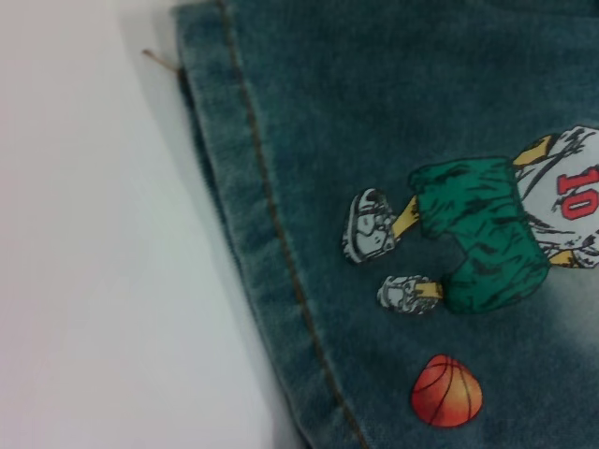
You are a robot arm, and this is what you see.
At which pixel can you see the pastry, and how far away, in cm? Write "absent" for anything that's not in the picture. absent
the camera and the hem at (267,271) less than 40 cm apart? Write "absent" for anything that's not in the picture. Yes.
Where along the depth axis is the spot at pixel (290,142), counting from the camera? Roughly 19.5 cm.
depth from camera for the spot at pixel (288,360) Roughly 19.4 cm.
